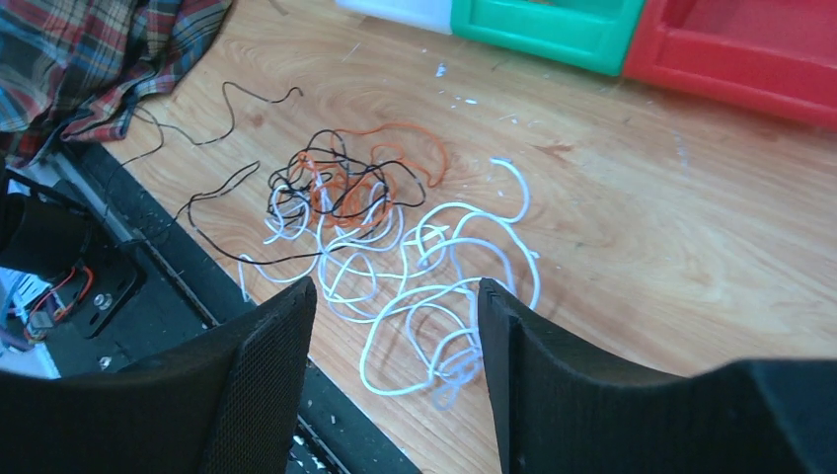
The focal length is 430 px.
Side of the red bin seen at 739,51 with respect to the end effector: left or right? right
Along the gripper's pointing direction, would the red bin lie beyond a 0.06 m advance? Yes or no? yes
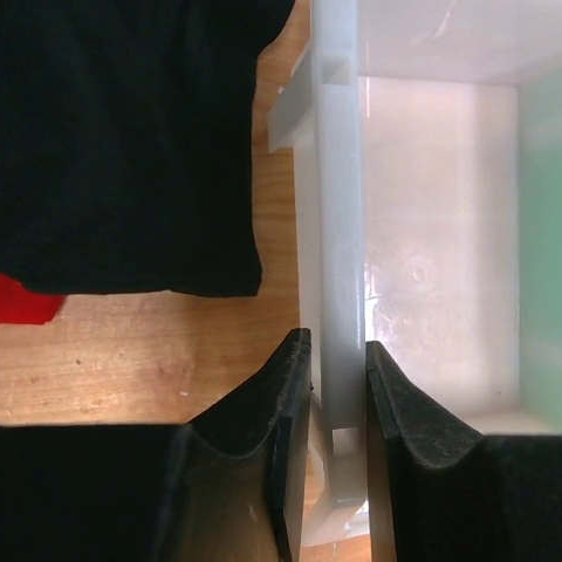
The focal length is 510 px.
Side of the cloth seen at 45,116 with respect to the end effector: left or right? left
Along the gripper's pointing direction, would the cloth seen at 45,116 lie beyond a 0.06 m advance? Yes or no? no
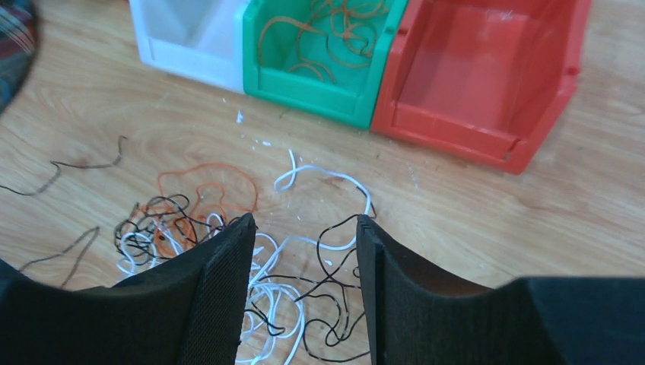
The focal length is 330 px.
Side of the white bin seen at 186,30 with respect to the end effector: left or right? left
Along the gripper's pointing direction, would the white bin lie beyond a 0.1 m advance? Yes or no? yes
